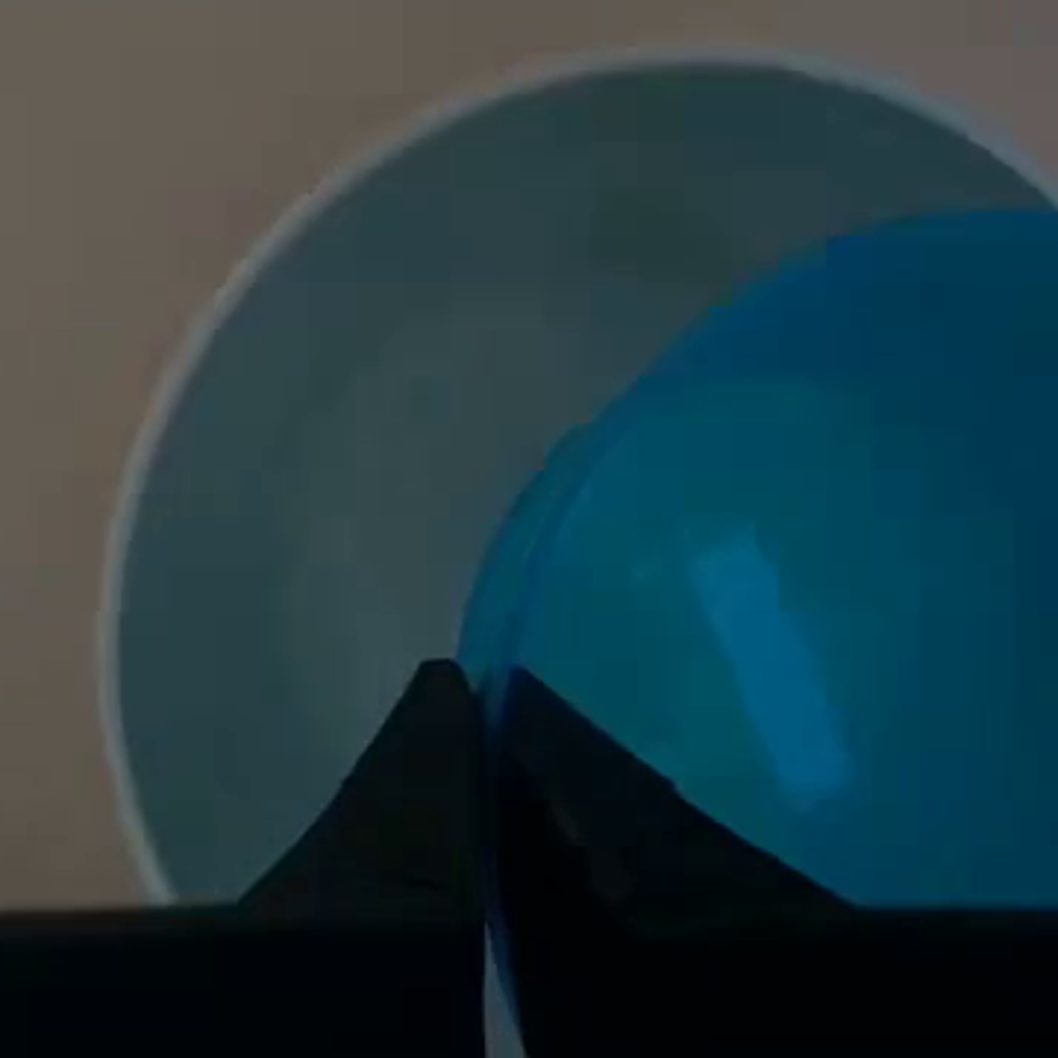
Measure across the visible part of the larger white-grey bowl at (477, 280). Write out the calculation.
True span ≈ 15.9 cm
Edge pixels: (104, 689), (825, 71)
Span in pixels = √((825 - 104)² + (689 - 71)²) = 950 px
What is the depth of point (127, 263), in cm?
21.2
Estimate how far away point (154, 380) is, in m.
0.217
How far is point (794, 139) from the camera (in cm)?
16.8
